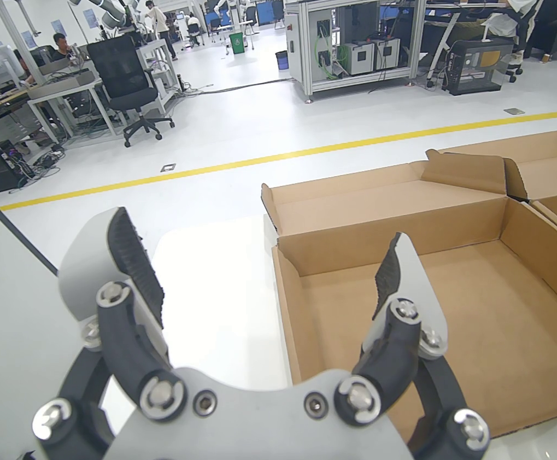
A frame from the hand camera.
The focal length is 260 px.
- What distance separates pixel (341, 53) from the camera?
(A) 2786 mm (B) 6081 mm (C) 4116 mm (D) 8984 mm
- (A) 2786 mm
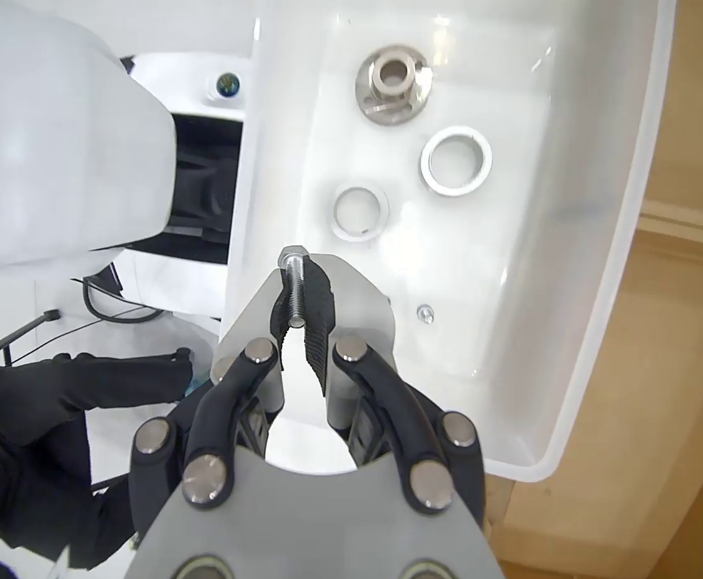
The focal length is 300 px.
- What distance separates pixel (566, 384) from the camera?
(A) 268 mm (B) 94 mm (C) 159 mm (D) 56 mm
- (C) 159 mm
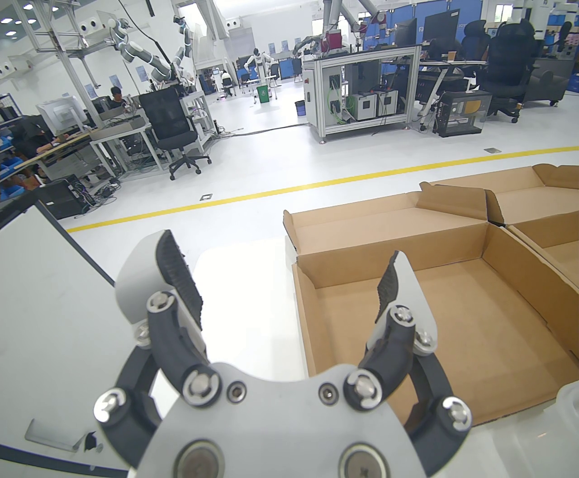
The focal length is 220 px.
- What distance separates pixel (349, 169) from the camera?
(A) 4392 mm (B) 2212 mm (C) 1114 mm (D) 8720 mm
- (B) 2212 mm
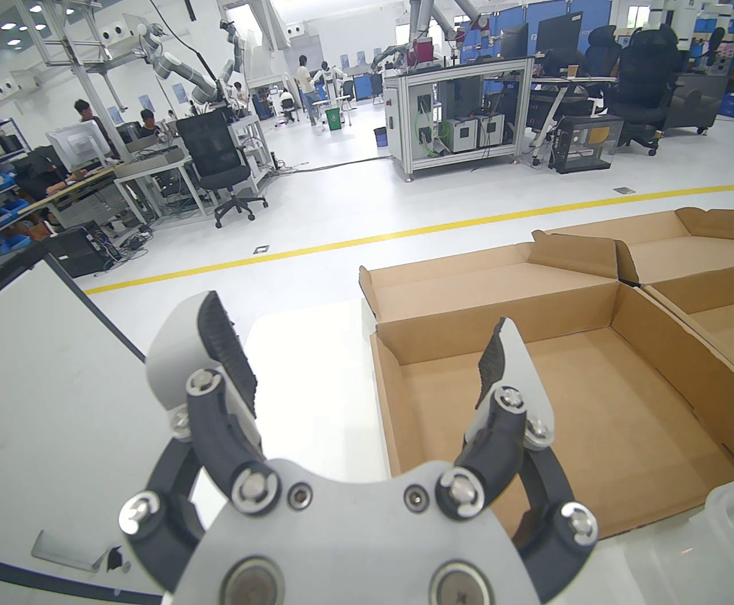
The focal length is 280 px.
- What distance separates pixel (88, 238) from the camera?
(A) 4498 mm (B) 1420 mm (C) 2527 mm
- (C) 2527 mm
